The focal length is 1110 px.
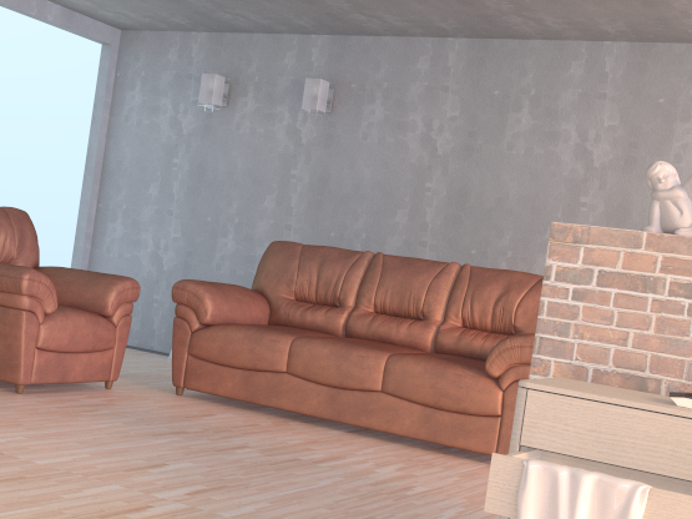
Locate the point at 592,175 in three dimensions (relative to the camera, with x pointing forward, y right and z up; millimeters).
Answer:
(6966, 1532, 523)

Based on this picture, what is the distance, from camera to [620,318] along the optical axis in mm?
3189

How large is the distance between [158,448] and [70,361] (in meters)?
1.36

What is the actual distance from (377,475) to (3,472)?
5.29 feet

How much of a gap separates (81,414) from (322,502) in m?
1.59

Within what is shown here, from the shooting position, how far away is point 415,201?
295 inches

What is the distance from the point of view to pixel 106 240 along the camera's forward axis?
865cm

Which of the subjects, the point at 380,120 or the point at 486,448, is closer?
the point at 486,448

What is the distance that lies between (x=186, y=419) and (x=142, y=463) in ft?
3.98

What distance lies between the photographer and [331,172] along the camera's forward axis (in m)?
7.80

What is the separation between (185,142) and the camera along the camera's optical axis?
8380 millimetres

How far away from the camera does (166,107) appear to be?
27.8 feet

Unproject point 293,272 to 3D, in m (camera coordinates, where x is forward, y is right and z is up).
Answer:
(6.68, -0.32, -0.08)

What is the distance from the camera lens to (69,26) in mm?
8213

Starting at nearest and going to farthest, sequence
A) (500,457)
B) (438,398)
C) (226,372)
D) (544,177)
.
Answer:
(500,457) → (438,398) → (226,372) → (544,177)

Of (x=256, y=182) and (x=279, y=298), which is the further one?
(x=256, y=182)

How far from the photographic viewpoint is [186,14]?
782 cm

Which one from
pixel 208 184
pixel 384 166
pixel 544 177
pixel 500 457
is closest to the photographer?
pixel 500 457

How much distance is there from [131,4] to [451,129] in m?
2.42

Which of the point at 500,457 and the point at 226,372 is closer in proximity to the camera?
the point at 500,457

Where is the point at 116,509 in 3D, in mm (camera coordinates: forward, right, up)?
(3367, -707, -770)

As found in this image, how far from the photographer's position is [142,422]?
5.08m

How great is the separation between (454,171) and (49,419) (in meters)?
3.54
